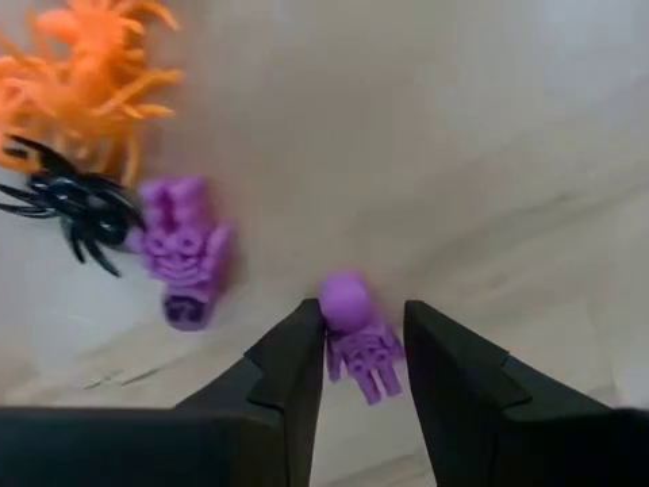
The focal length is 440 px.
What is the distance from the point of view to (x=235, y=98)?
3.24 inches

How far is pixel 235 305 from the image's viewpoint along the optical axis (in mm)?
102

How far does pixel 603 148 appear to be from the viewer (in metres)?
0.09

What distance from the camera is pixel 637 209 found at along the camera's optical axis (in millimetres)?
92

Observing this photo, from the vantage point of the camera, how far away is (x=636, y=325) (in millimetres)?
106

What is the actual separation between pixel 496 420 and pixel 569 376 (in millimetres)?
67

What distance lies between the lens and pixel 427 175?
89mm

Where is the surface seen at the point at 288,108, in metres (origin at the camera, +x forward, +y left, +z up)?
(0.083, 0.007, 0.025)

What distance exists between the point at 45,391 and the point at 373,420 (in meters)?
0.09

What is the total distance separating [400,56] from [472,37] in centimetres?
1.3

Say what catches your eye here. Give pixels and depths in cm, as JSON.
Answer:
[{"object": "purple skeleton", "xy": [357, 340], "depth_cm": 10.0}, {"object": "black spider", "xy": [75, 213], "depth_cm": 9.0}]

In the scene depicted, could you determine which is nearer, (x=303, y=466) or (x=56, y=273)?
(x=303, y=466)

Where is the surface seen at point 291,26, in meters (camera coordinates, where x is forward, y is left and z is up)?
(0.077, 0.006, 0.038)

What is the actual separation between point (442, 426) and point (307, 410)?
0.03m

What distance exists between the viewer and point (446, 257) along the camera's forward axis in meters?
0.10

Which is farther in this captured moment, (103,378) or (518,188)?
(103,378)

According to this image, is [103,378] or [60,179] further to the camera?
[103,378]

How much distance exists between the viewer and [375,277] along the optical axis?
0.325 feet
